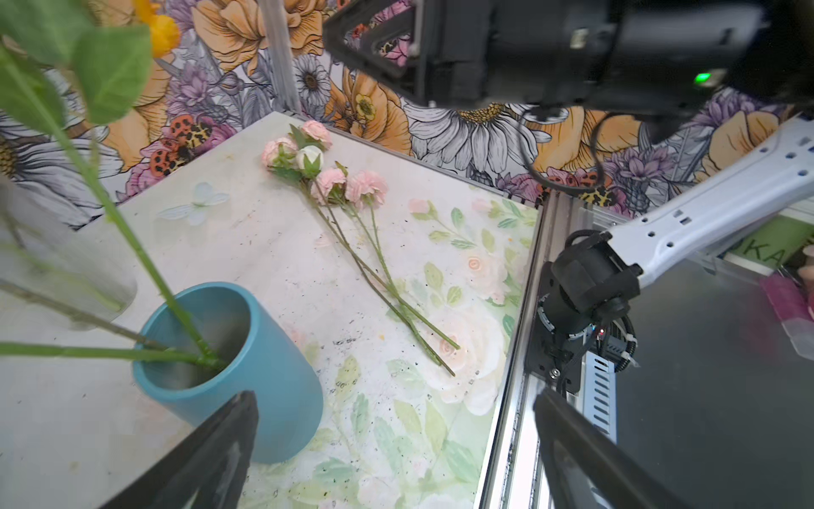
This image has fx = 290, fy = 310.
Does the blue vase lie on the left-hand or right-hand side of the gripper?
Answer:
left
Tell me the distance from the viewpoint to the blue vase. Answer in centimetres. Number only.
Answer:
19.7
